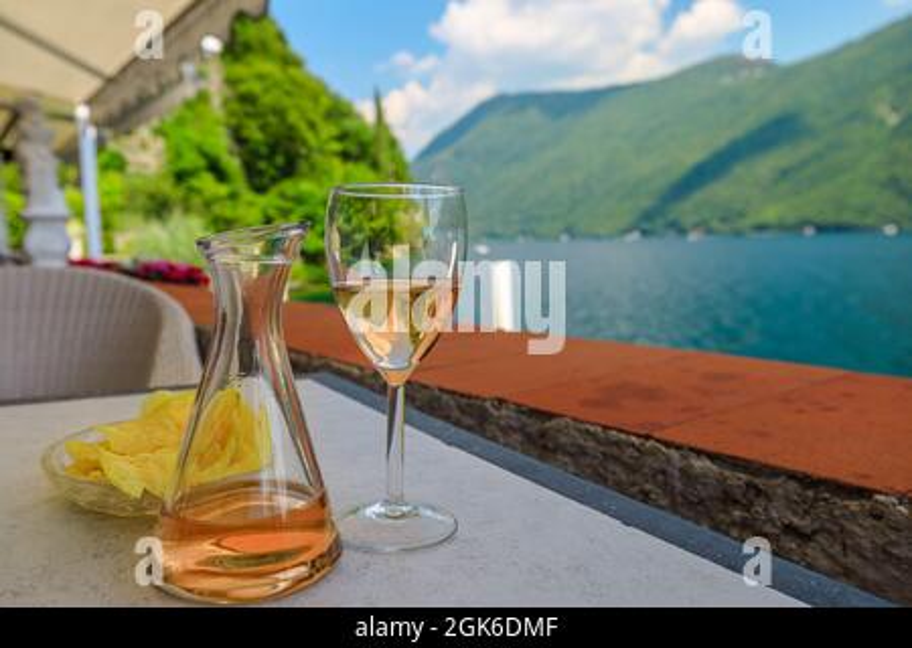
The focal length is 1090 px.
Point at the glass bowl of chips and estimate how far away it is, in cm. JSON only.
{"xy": [92, 480], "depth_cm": 58.8}
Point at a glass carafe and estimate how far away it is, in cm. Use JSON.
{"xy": [248, 444], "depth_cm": 53.5}
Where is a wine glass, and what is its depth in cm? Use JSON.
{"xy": [396, 322], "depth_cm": 58.6}
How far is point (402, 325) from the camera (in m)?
0.586
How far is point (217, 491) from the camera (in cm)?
52.6
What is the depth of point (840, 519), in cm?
78.4
